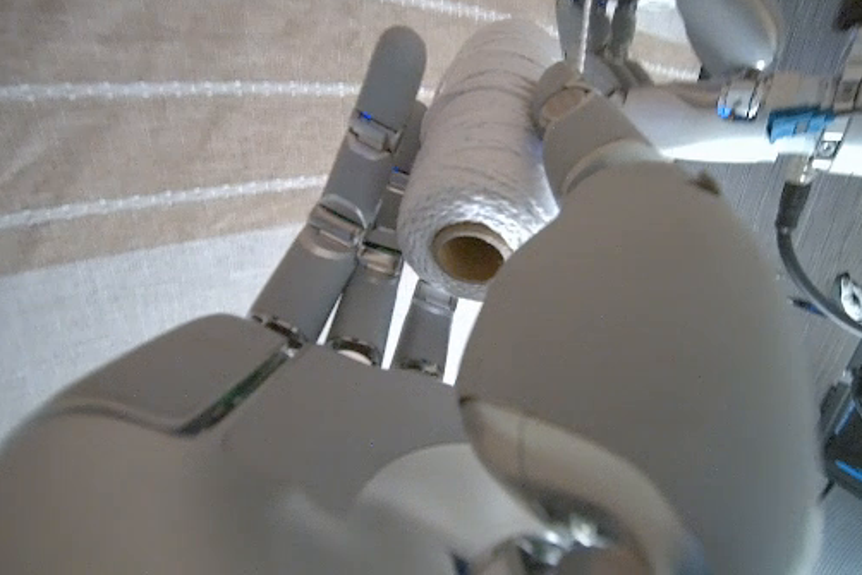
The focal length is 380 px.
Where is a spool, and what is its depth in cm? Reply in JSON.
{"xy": [483, 162], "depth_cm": 10.4}
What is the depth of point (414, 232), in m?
0.11
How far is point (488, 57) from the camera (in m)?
0.13
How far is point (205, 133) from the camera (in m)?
0.43
